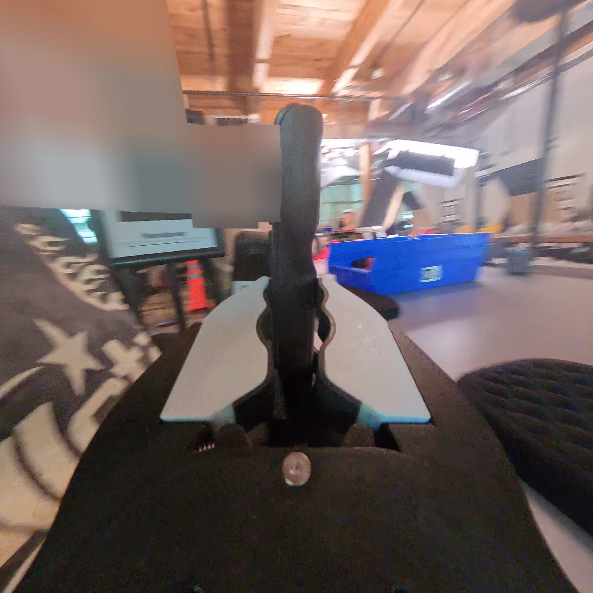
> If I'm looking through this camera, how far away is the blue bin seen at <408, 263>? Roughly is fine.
about 19 in
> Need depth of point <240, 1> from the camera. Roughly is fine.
about 109 in
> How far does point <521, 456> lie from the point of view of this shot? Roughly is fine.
about 5 in
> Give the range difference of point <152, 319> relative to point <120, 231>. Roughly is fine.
about 105 in
